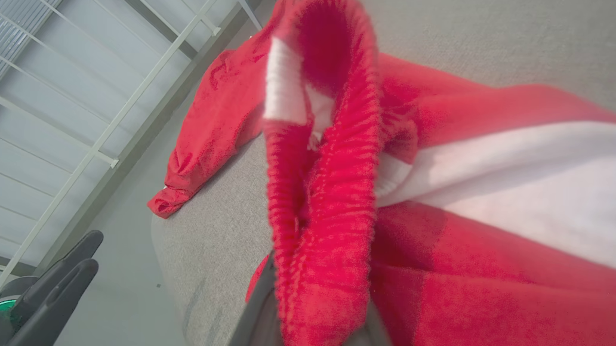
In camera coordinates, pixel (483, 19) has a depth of 232 millimeters.
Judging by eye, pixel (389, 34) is 297 millimeters from the camera.
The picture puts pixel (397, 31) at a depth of 293 millimeters.
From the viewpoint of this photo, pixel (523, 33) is 198 millimeters away.
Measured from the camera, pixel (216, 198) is 321 millimeters away.
